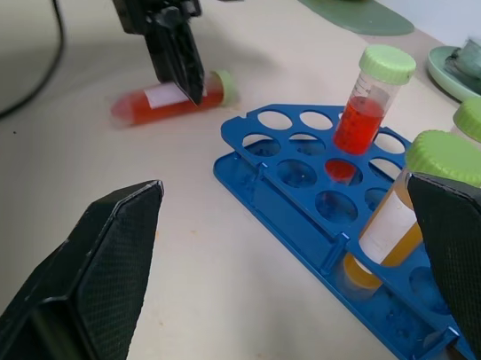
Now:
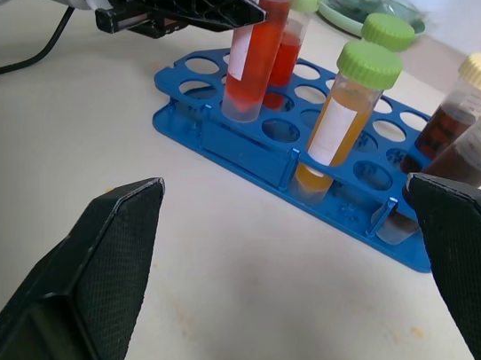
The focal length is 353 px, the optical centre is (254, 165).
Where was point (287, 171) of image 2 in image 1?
[332, 256]
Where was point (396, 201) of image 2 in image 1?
[456, 334]
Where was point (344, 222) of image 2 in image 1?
[390, 333]
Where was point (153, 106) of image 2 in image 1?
[220, 152]
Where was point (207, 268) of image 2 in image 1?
[214, 342]
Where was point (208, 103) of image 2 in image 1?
[265, 161]
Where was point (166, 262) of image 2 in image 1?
[175, 322]
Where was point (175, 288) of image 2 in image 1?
[173, 355]
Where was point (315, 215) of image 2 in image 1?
[356, 313]
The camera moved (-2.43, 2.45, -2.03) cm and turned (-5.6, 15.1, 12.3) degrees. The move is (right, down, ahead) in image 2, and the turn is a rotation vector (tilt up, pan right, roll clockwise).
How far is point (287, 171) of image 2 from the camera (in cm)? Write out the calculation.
Match in image 1: (332, 256)
Lens distortion: small
With the camera's turn undone = (332, 256) rotated by (5.6, -15.1, -12.3) degrees = (251, 210)
Parallax in y = 210 - 171 = 39 px
Pixels from centre = 210 - 165 = 45 px
Depth = (focal length * move down - pixels from centre * move ahead) / parallax = (353 * 2.45 - 45 * (-2.03)) / 39 = (864.85 - (-91.35)) / 39 = 956.2 / 39 = 24.5 cm
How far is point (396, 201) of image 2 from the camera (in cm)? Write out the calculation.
Match in image 1: (456, 334)
Lens distortion: small
With the camera's turn undone = (456, 334) rotated by (5.6, -15.1, -12.3) degrees = (365, 247)
Parallax in y = 247 - 201 = 46 px
Pixels from centre = 247 - 165 = 82 px
Depth = (focal length * move down - pixels from centre * move ahead) / parallax = (353 * 2.45 - 82 * (-2.03)) / 46 = (864.85 - (-166.46)) / 46 = 1031.31 / 46 = 22.4 cm
